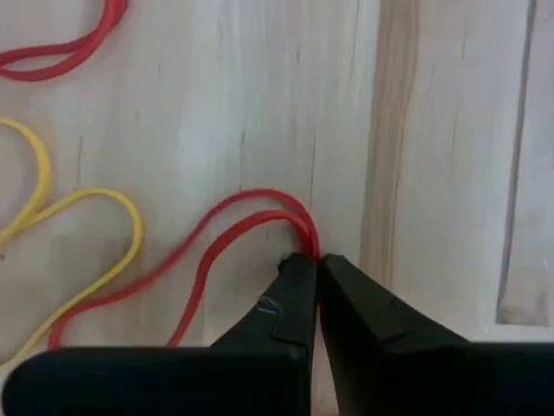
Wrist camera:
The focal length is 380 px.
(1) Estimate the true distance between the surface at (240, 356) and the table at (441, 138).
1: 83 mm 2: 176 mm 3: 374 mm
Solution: 1
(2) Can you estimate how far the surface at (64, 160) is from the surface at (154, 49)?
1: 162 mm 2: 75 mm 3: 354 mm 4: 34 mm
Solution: 4
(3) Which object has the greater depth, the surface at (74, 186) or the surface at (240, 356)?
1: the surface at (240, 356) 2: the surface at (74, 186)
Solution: 2
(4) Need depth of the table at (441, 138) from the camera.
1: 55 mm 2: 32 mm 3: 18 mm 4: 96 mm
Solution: 4
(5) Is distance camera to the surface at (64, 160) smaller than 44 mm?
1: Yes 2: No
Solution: 2
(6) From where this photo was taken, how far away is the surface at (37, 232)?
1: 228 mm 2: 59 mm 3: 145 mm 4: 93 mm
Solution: 4
